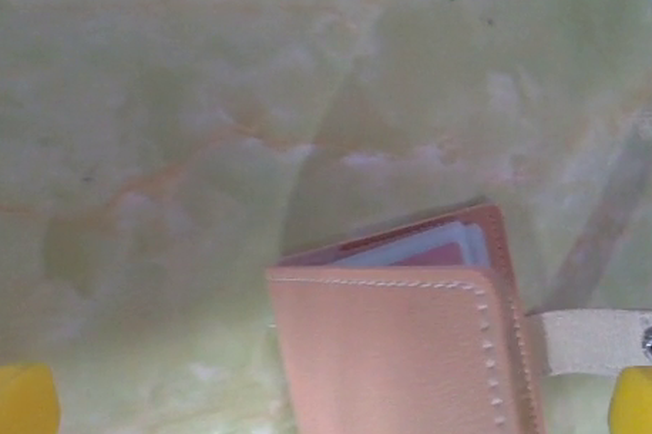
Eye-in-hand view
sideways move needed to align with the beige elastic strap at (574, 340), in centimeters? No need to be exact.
right 8 cm
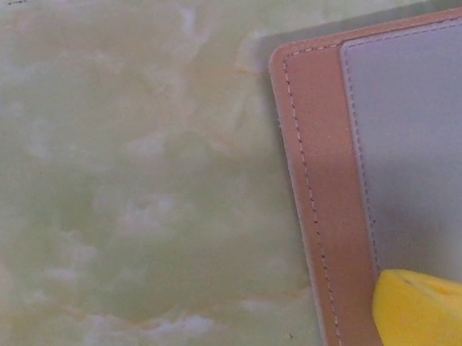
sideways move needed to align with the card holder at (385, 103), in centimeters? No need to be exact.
right 5 cm
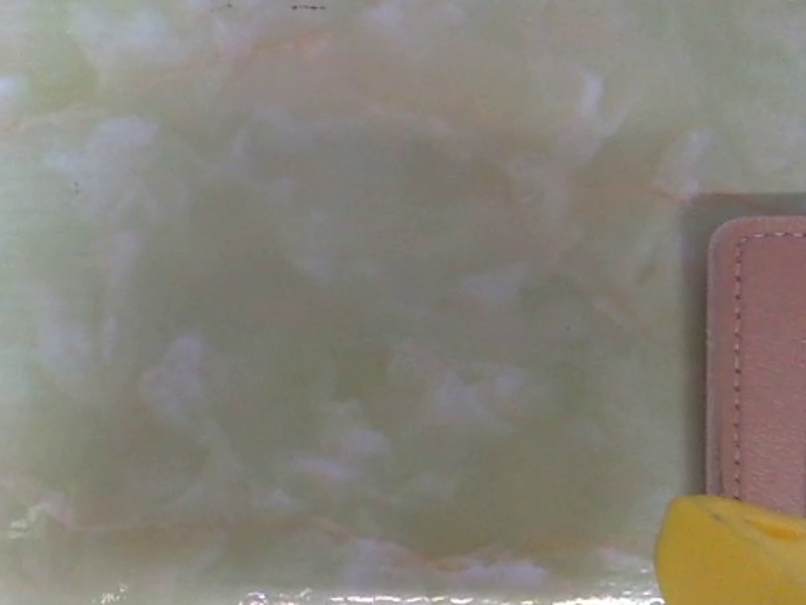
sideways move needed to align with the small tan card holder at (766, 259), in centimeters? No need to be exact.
right 7 cm
